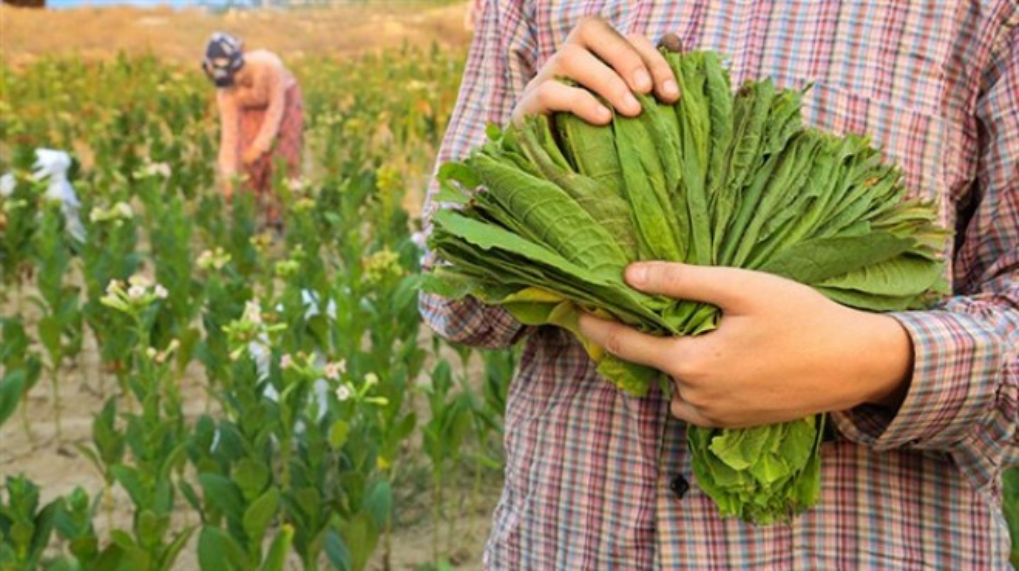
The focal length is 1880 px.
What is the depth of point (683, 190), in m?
1.107
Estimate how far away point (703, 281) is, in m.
1.056
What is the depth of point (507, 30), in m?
1.344
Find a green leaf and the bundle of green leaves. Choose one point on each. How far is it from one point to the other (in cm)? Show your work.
Green leaf: pixel (260, 516), depth ≈ 207.2 cm
Bundle of green leaves: pixel (690, 213), depth ≈ 110.1 cm
Difference in the image plane ≈ 48.2 cm
Depth difference = 207.2 - 110.1 = 97.1 cm
Distance = √(difference in the image plane² + depth difference²) = √(48.2² + 97.1²) = 108.4 cm
